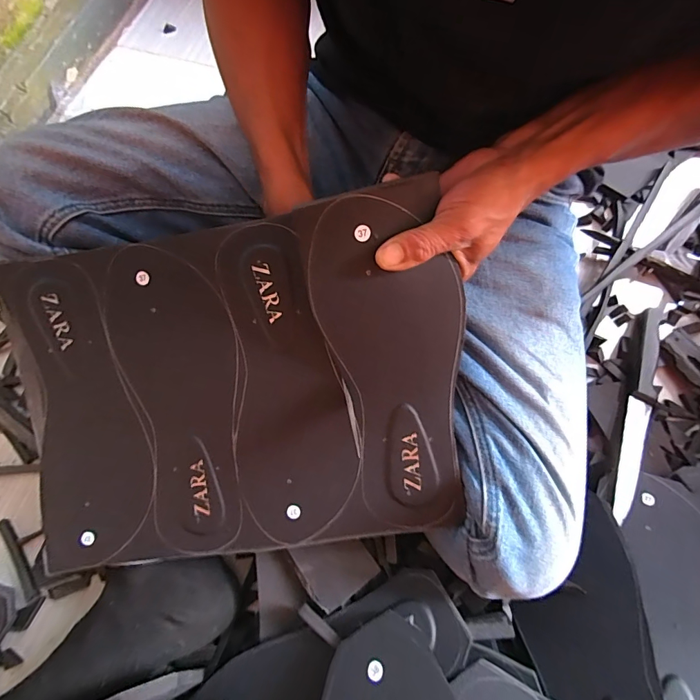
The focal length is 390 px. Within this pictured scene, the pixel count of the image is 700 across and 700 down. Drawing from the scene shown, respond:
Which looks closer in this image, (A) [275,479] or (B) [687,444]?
(A) [275,479]

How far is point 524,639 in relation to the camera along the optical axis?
0.32 meters

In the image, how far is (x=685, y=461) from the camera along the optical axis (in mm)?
390

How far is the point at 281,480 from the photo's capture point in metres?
0.32

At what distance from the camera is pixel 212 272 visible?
29.6 centimetres

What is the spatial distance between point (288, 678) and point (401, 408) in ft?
0.76

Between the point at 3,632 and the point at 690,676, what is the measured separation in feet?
1.88

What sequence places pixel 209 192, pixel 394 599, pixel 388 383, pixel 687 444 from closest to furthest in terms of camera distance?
pixel 388 383 → pixel 394 599 → pixel 209 192 → pixel 687 444

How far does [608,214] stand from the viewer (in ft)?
1.58

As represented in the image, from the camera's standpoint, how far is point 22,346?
12.77 inches

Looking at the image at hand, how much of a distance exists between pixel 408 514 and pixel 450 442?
0.216ft

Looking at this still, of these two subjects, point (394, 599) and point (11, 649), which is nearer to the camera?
point (394, 599)

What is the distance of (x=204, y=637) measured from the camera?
13.62 inches

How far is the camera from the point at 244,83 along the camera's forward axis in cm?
28.5

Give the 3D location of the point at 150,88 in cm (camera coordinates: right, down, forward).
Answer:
(-31.5, -41.8, 60.5)

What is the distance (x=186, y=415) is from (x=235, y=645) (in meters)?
0.21

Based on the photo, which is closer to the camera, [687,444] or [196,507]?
[196,507]

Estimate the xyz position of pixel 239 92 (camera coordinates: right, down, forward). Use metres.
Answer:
(-0.084, -0.198, 0.289)

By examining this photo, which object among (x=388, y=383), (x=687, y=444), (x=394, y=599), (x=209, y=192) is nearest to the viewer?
(x=388, y=383)

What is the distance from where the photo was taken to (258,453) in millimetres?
320

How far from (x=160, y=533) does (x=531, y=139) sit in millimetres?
410

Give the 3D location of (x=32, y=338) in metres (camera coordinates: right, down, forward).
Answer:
(-0.255, -0.011, 0.320)

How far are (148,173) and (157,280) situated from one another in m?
0.11
